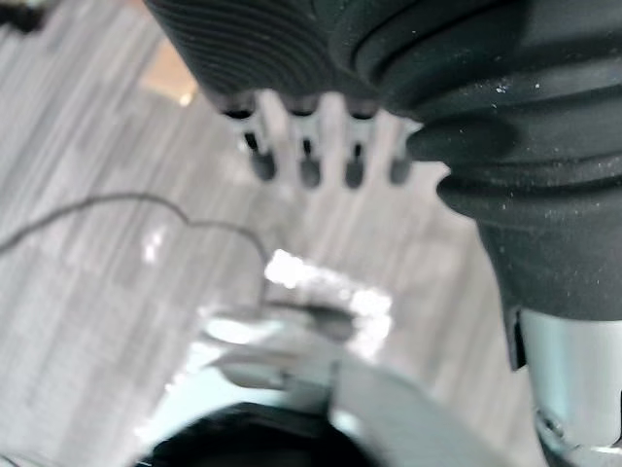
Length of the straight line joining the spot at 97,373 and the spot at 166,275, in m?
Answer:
0.254 m
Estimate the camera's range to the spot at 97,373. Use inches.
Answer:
25.0 in
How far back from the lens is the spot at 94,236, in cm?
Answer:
67.3 cm
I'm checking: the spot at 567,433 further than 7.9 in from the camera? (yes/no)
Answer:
no
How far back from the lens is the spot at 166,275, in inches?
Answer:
25.2 in
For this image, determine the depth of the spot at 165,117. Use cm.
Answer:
70.3 cm
